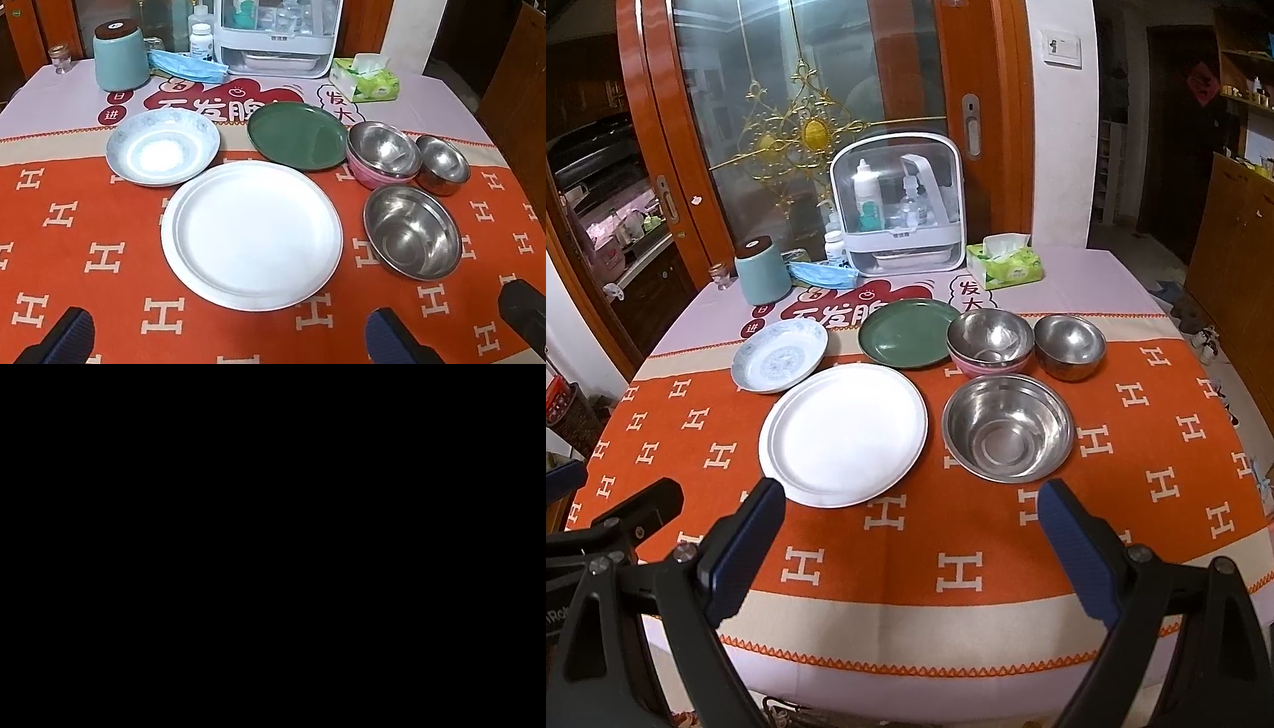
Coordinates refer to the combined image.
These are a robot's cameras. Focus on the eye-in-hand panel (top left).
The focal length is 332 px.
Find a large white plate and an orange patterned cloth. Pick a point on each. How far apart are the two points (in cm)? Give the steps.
Large white plate: pixel (251, 233), depth ≈ 42.5 cm
Orange patterned cloth: pixel (68, 240), depth ≈ 41.4 cm
Difference across the image ≈ 24.7 cm
Depth difference = 42.5 - 41.4 = 1.1 cm
Straight-line distance = sqrt(difference across the image^2 + depth difference^2) = sqrt(24.7^2 + 1.1^2) = 24.7 cm
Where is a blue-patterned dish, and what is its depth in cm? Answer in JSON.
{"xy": [164, 146], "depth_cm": 51.8}
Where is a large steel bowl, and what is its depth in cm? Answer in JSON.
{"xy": [411, 231], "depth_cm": 42.5}
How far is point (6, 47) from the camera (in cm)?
137.8
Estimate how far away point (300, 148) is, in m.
0.53
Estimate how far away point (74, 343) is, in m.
0.09
